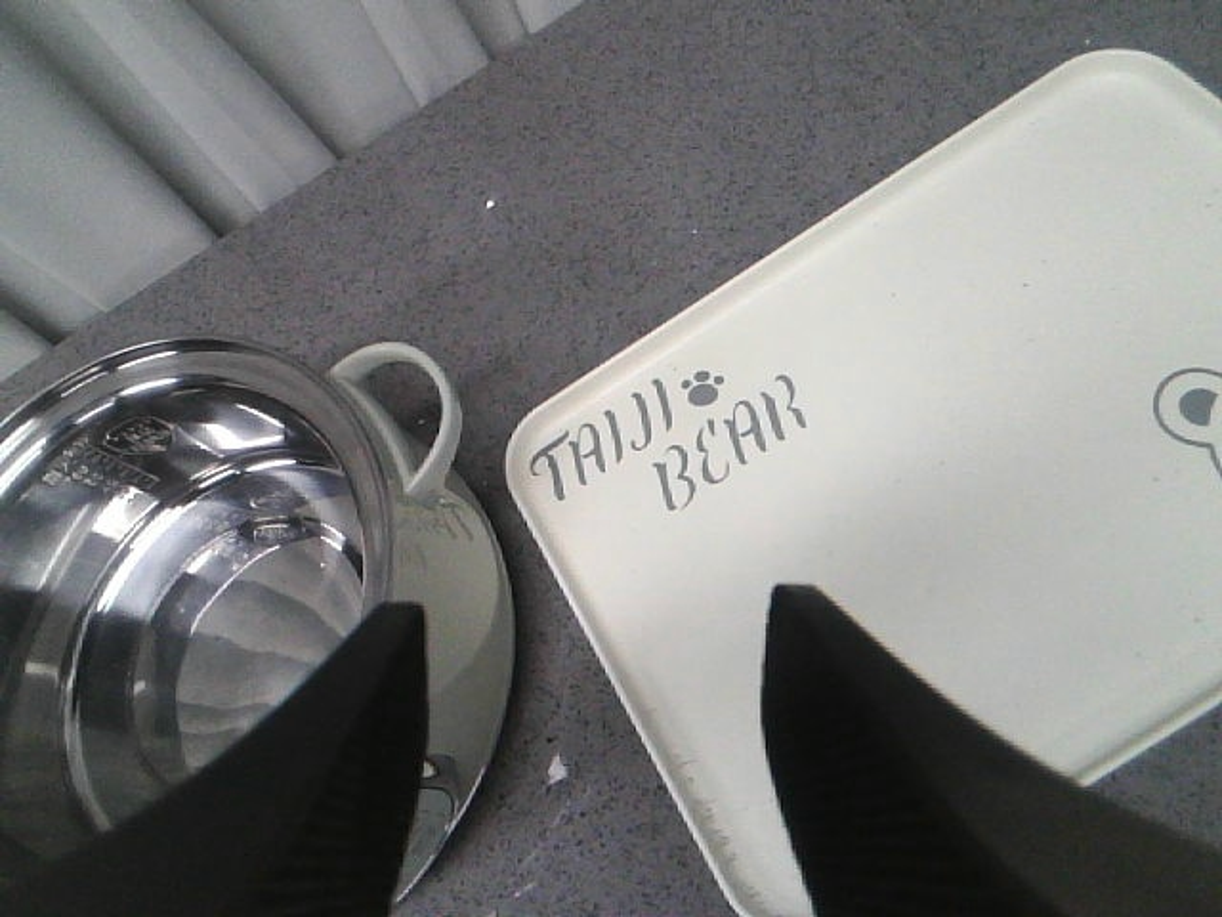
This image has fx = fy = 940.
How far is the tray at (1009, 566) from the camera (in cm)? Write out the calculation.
True size: about 27.0 cm
Opposite edges: (825, 221), (1115, 765)
Size in pixels = sqrt((1115 - 825)^2 + (765 - 221)^2) = 616 px
Distance = focal length * true size / size in pixels = 940 * 27.0 / 616 = 41.2 cm
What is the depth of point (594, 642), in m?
0.419
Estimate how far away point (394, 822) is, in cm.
10.2
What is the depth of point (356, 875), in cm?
8.7
